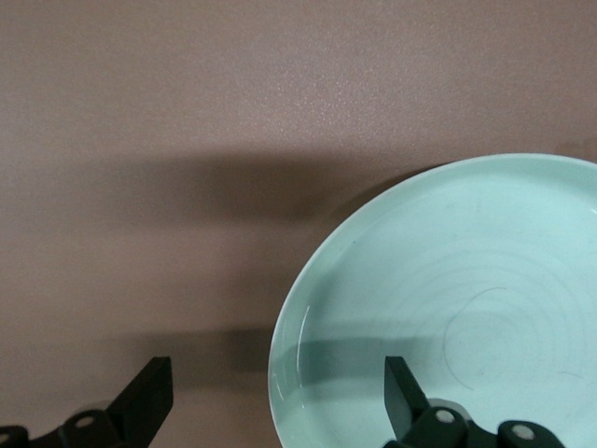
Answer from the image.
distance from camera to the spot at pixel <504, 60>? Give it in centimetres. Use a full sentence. Seen from the camera, the spot at pixel <504, 60> lies at a depth of 13.5 cm.
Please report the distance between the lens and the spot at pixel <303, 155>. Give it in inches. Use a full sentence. In camera coordinates, the spot at pixel <303, 155> has a depth of 5.7 in.
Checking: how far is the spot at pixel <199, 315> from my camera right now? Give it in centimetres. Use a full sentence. The distance from the camera to the spot at pixel <199, 315> is 15.9 cm.
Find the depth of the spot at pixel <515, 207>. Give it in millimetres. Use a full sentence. The spot at pixel <515, 207> appears at a camera distance of 143 mm.
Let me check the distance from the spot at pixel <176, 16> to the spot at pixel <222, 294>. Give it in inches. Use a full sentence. distance from the spot at pixel <176, 16> to the spot at pixel <222, 294> is roughly 4.3 in
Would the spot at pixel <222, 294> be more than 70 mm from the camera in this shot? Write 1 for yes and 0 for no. 1
